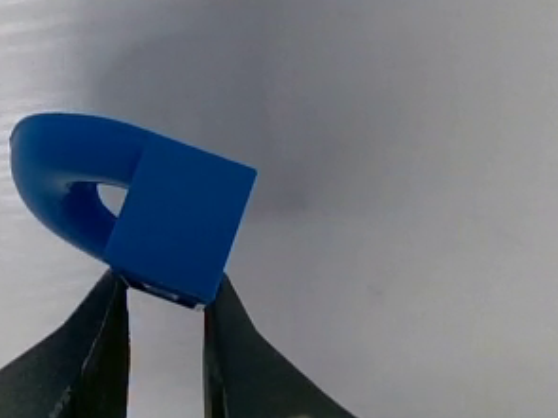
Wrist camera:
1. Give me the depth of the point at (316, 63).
165 mm
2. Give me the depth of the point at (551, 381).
217 mm
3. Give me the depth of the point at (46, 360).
94 mm
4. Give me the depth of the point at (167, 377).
198 mm
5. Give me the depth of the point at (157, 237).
100 mm
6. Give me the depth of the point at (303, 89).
168 mm
